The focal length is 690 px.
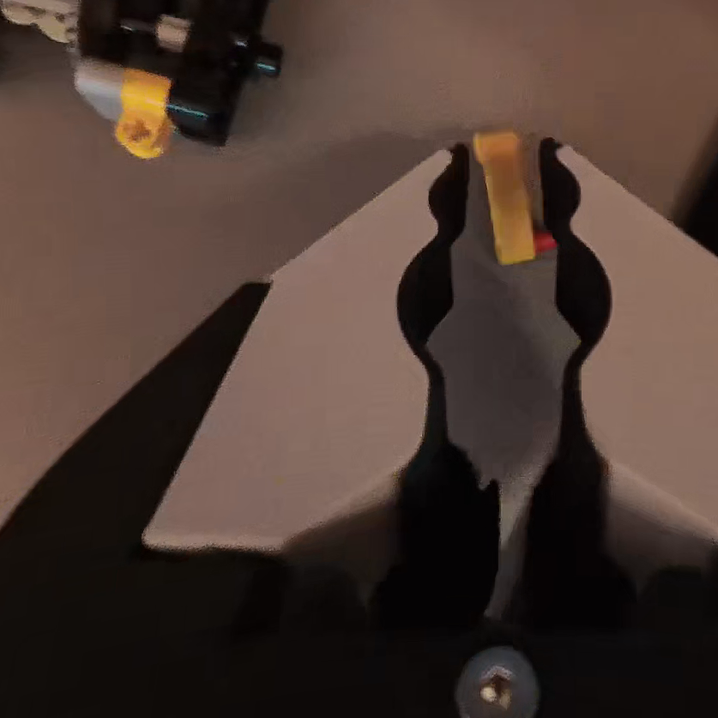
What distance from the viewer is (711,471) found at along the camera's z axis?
67 millimetres

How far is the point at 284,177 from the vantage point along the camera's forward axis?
0.163m

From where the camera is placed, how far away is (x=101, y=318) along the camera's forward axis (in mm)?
163

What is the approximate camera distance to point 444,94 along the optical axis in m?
0.164

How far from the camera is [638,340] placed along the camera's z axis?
0.082 metres

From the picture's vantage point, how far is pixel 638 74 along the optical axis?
165 millimetres

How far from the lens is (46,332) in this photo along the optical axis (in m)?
0.163

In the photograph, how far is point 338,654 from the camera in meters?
0.059
